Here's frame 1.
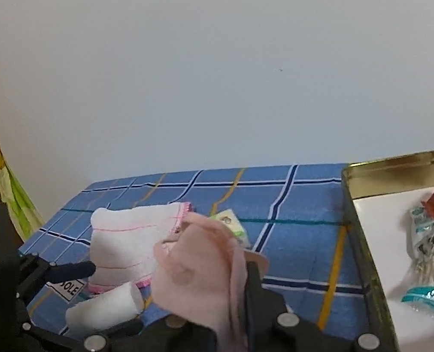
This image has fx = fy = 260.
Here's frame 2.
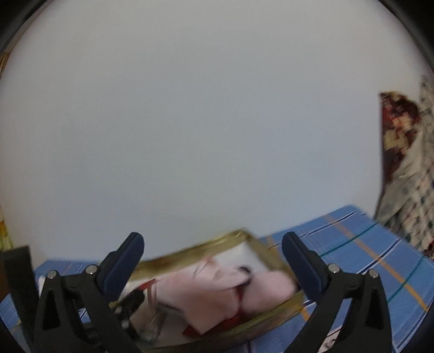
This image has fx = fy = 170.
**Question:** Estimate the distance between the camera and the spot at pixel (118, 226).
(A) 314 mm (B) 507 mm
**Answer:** A

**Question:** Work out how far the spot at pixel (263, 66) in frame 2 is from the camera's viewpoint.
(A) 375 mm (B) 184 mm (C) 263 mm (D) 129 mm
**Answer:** C

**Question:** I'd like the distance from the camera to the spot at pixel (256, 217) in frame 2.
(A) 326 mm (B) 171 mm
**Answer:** A

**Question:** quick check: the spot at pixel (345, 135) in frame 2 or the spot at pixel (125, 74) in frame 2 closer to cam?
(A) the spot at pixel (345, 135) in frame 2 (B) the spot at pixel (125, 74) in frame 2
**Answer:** B

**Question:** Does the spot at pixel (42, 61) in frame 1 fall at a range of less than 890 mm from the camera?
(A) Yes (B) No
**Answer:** A

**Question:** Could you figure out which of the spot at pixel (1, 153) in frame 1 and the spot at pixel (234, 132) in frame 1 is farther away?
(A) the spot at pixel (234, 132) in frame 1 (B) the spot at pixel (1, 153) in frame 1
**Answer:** B

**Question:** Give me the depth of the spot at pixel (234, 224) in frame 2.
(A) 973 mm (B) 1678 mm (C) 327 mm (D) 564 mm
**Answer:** C

